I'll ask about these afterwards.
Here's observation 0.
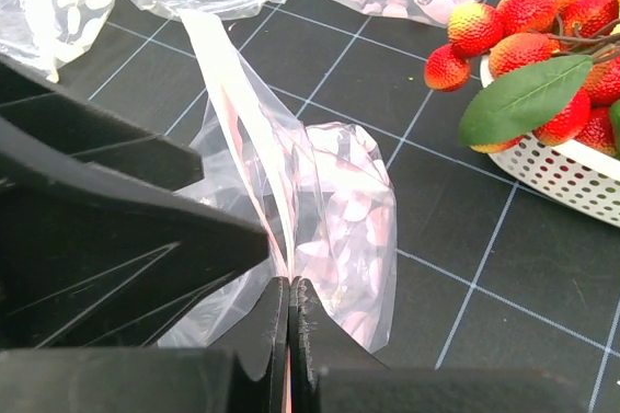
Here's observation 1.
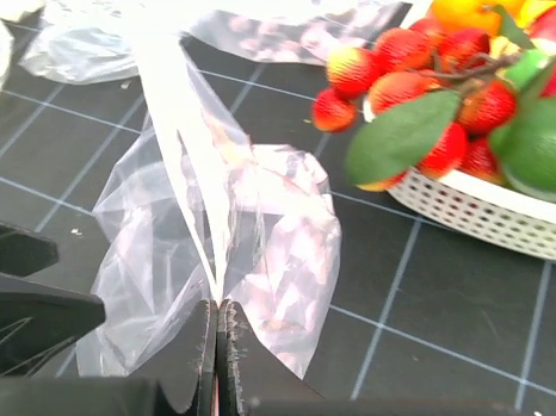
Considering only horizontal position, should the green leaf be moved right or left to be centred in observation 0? Left.
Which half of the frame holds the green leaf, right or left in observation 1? Right.
